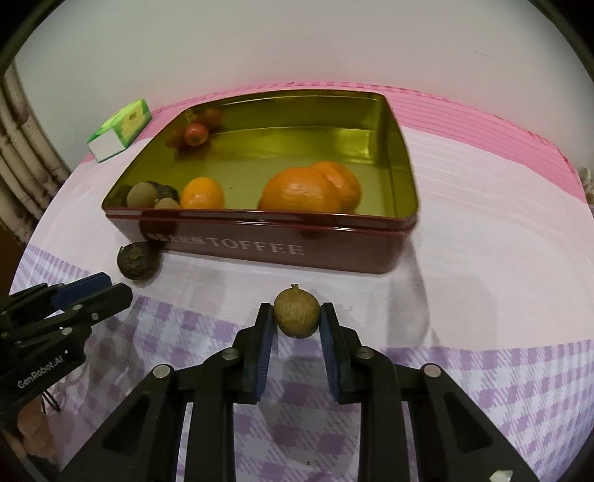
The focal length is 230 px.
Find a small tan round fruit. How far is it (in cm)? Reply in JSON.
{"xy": [296, 307], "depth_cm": 11.0}
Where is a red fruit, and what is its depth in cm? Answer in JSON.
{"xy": [196, 134], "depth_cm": 22.9}
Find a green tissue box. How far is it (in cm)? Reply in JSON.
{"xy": [116, 134], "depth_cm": 28.1}
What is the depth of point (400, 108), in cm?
25.4
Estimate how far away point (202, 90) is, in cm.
36.2
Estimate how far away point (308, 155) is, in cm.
20.6
